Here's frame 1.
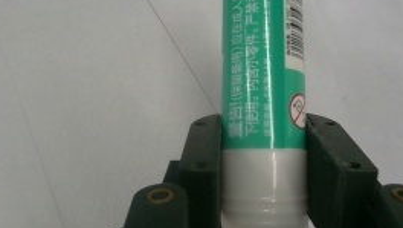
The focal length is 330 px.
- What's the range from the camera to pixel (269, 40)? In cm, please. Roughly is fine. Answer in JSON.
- {"estimate_cm": 8}
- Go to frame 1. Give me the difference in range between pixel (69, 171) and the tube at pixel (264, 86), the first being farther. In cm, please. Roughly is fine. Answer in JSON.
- {"estimate_cm": 10}
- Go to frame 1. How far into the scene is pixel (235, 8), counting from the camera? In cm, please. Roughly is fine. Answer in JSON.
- {"estimate_cm": 8}
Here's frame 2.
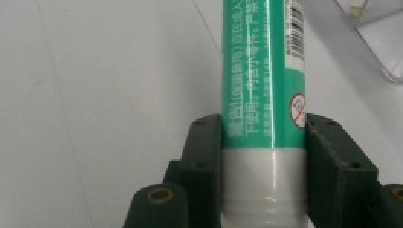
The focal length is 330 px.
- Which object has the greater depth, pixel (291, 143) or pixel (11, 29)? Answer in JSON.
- {"estimate": "pixel (11, 29)"}
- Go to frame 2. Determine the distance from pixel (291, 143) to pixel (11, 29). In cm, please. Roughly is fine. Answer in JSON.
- {"estimate_cm": 20}
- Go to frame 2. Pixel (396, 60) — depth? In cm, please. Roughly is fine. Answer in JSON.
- {"estimate_cm": 18}
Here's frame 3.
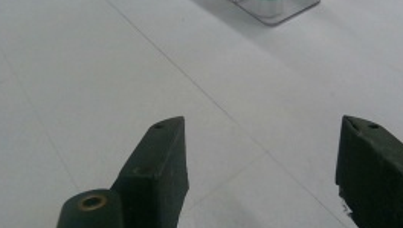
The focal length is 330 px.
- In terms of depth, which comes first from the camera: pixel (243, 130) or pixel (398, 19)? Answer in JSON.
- {"estimate": "pixel (243, 130)"}
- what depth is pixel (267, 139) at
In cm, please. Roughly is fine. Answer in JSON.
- {"estimate_cm": 19}
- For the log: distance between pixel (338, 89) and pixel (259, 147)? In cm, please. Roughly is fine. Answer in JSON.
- {"estimate_cm": 7}
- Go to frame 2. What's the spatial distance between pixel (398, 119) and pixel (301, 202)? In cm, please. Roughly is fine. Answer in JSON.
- {"estimate_cm": 12}
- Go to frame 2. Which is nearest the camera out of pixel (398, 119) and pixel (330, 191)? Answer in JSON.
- {"estimate": "pixel (330, 191)"}
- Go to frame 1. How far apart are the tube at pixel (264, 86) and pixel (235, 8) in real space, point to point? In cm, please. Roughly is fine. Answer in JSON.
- {"estimate_cm": 2}
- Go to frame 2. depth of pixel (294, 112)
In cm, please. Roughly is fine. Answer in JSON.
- {"estimate_cm": 8}
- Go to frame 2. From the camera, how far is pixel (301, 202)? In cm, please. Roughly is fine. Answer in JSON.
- {"estimate_cm": 8}
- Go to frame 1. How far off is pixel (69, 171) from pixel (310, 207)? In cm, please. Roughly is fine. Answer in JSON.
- {"estimate_cm": 14}
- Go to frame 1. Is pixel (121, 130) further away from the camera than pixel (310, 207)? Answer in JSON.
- {"estimate": true}
